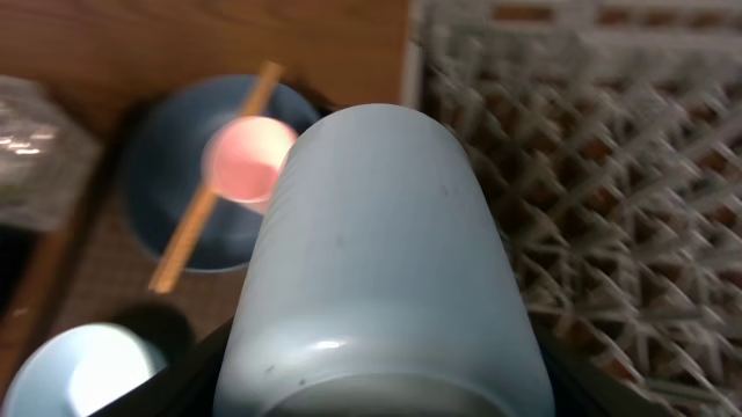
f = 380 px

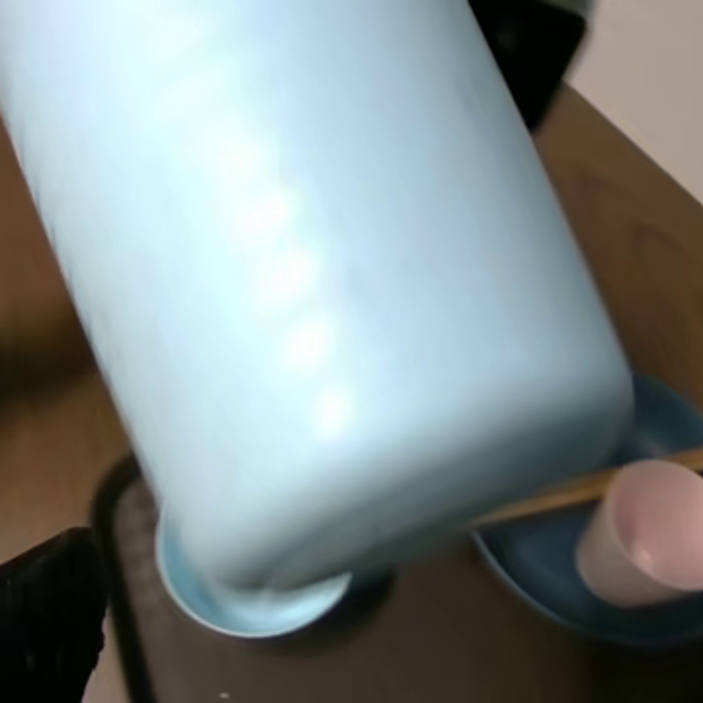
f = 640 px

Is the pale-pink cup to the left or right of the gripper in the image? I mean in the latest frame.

right

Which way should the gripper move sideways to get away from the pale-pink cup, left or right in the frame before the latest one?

right

